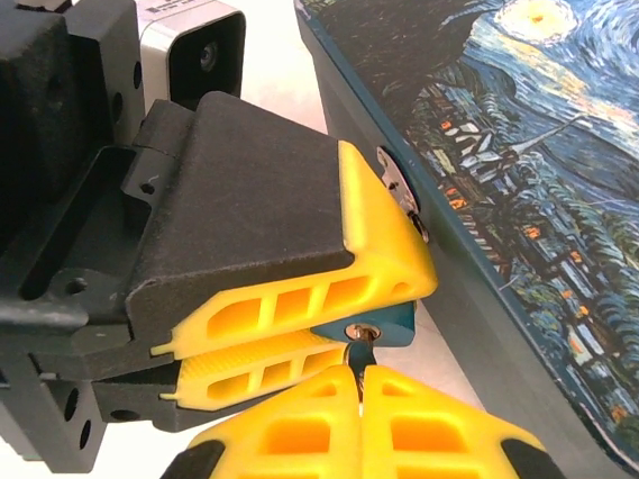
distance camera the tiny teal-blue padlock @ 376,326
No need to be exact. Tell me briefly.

Roughly 0.10 m from the viewpoint.

